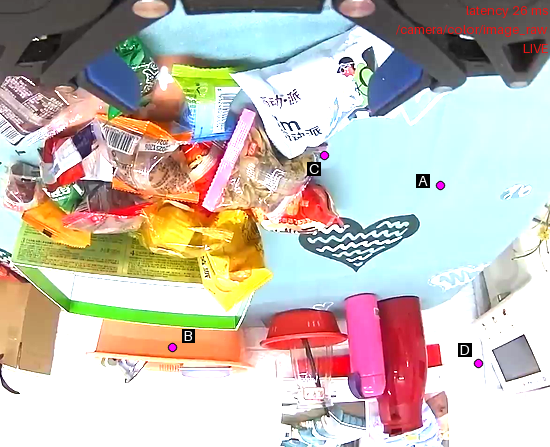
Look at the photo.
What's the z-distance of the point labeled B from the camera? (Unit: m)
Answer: It's 0.57 meters away.
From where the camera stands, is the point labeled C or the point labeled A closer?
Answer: The nearer one is the point labeled C.
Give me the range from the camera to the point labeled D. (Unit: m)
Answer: 0.70 meters.
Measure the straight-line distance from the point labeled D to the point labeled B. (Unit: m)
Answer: I'd say 0.70 meters.
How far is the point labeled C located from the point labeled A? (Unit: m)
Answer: roughly 0.14 meters
